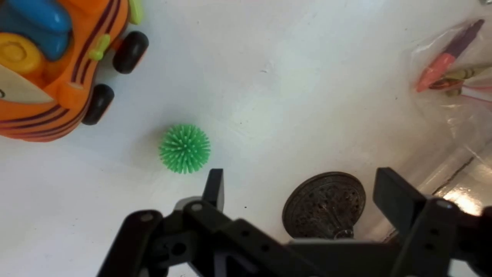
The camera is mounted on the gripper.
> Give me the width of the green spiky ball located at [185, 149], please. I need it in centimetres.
3.7 cm
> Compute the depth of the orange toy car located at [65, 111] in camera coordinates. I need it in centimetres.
14.5 cm
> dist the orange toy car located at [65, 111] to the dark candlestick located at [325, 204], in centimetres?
23.6 cm
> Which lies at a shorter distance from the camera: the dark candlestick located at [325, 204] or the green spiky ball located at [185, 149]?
The green spiky ball
